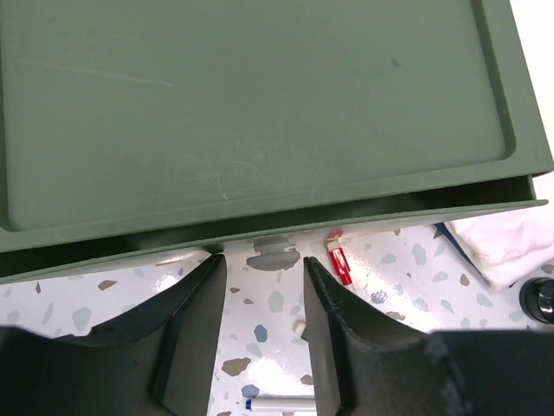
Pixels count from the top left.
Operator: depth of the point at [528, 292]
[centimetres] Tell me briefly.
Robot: About 30.3 cm.
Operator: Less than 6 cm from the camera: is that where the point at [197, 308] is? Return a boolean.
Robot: false
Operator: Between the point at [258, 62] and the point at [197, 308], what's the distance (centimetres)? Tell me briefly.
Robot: About 7.9 cm, straight-line.
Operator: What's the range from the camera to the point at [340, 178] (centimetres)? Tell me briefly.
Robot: Roughly 10.2 cm.
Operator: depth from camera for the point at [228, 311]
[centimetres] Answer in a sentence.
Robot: The depth is 31.2 cm.
